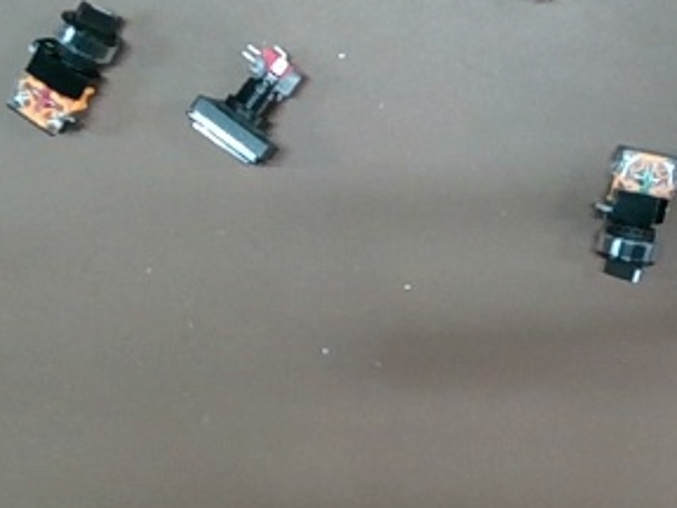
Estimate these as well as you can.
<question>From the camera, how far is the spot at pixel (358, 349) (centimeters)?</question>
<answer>Roughly 58 centimeters.</answer>
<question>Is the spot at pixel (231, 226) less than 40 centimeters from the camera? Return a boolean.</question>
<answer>False</answer>
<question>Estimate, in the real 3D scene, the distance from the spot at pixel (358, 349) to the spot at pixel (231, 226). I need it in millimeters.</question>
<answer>Roughly 110 millimeters.</answer>
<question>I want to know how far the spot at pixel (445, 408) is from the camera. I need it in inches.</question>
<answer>Roughly 23 inches.</answer>
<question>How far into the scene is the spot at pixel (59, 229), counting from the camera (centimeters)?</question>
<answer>Roughly 59 centimeters.</answer>
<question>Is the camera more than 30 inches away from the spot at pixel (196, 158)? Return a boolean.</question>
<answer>False</answer>
